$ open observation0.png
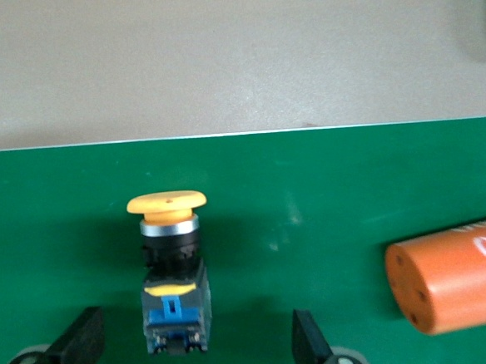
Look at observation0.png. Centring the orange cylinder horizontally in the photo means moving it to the left.
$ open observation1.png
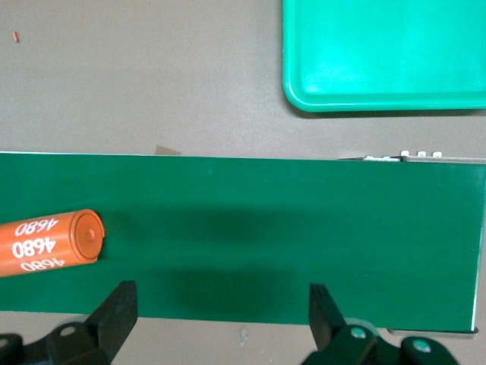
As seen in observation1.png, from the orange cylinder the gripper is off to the right.
